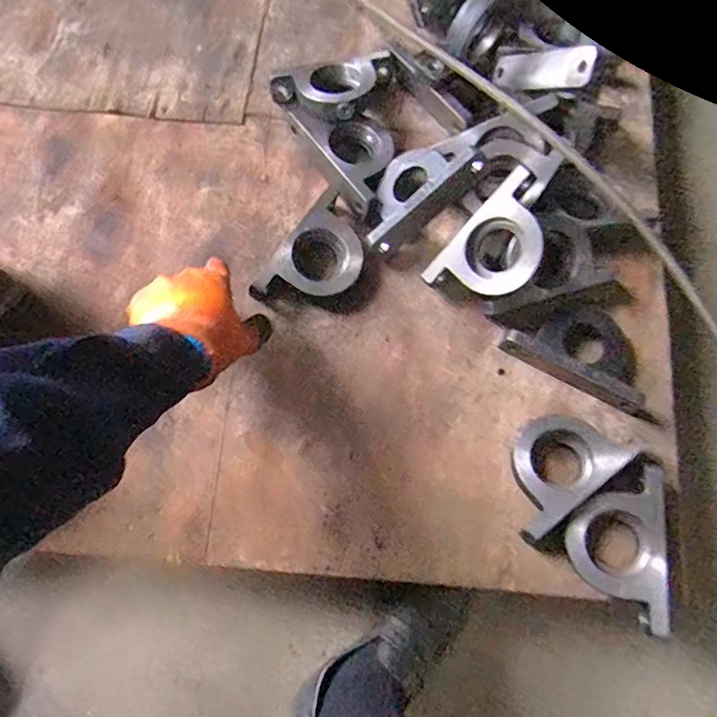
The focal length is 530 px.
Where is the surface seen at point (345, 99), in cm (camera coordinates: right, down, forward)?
(-1.6, -30.2, 62.2)

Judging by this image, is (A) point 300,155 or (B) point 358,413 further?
(A) point 300,155

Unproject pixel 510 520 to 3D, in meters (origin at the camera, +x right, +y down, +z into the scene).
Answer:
(0.154, 0.164, 0.542)

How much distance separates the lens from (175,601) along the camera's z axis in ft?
1.685

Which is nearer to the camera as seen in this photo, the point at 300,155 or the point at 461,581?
the point at 461,581

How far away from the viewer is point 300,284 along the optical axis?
606 mm

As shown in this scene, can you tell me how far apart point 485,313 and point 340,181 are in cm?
22.5

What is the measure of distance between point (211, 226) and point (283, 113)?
0.559 feet

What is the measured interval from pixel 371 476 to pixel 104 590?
0.272m

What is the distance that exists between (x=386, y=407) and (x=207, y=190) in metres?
0.336

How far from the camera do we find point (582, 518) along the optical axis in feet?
1.710

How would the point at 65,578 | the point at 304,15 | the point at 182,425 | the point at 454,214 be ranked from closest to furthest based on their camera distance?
the point at 65,578 < the point at 182,425 < the point at 454,214 < the point at 304,15

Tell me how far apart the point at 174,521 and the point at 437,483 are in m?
0.269

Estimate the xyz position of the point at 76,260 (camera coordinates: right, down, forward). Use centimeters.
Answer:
(-32.5, -11.2, 61.5)

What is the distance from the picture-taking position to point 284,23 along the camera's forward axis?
0.705 meters

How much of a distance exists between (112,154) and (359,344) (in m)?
0.385

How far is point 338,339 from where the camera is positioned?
600mm

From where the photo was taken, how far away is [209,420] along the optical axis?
0.567 m

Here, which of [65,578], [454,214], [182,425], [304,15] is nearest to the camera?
[65,578]

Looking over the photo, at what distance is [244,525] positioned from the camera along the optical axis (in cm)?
54.4

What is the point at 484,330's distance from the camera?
1.953 ft

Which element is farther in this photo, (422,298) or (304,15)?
(304,15)

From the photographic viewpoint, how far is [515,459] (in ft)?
1.789
